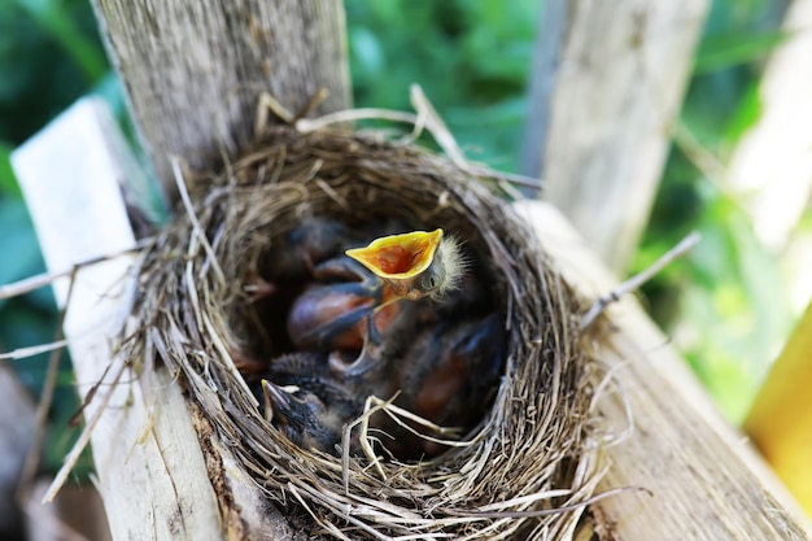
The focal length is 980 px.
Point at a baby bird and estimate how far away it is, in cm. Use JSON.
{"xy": [372, 291], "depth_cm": 24.3}
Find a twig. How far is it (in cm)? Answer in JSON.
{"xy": [638, 279], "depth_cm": 23.1}
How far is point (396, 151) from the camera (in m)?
0.26
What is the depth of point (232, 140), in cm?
25.9
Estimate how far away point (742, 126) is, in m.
0.34
